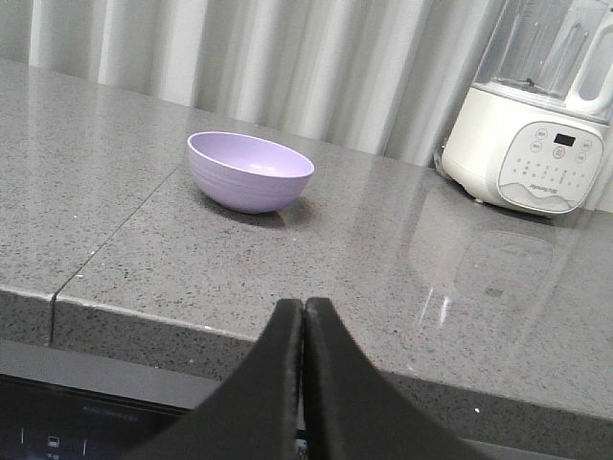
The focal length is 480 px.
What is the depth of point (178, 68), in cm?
89.4
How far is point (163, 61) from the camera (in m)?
0.912
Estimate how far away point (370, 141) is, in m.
0.945
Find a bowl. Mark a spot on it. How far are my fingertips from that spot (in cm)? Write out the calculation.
Where the fingertips would meet: at (306, 335), depth ≈ 12.0 cm
Bowl: at (252, 174), depth ≈ 44.7 cm
Ahead = object depth − fingertip depth = 44.7 − 12.0 = 32.7 cm
Right of the fingertips ≈ -5.1 cm
Down from the fingertips ≈ -7.0 cm
Distance = √(ahead² + right² + down²) = √(32.7² + (-5.1)² + (-7.0)²) = 33.8 cm
